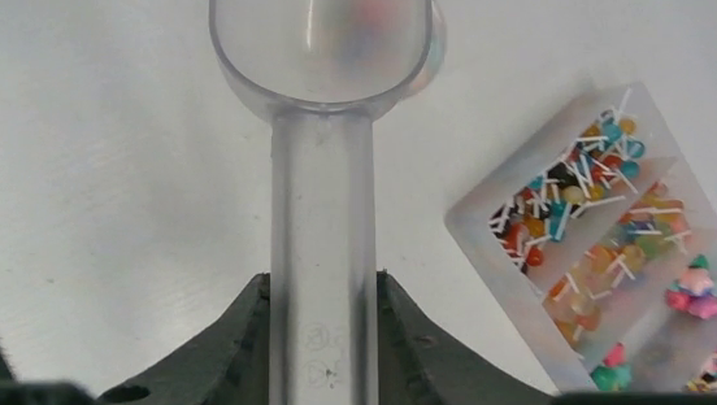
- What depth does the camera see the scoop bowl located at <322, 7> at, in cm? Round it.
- About 13 centimeters.
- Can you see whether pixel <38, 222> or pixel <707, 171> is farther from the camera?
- Pixel <707, 171>.
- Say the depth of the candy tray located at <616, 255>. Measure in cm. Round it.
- About 46 centimeters.
